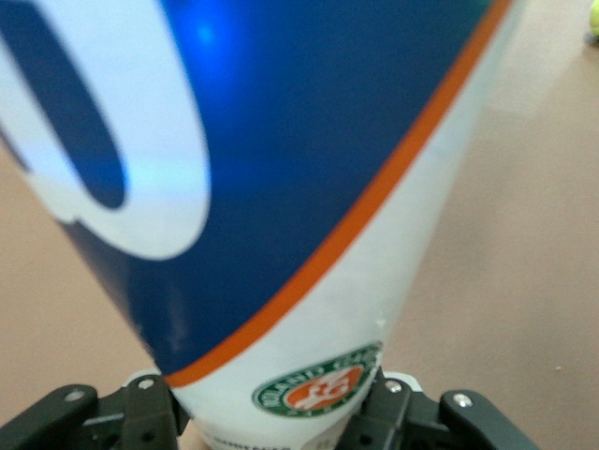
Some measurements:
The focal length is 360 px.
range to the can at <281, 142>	54 millimetres
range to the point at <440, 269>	226 millimetres
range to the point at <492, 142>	311 millimetres
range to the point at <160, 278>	68 millimetres
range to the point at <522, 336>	196 millimetres
